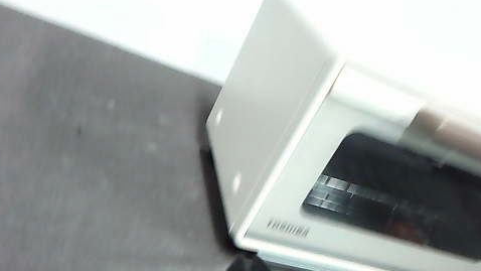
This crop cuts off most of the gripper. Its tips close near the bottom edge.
**Question:** gripper pushed 10 cm where it points... still short of the cream toaster oven located at (329, 206)? Answer yes or no.
**Answer:** yes

**Question:** Align with the cream toaster oven located at (329, 206): left or right?
**Answer:** right

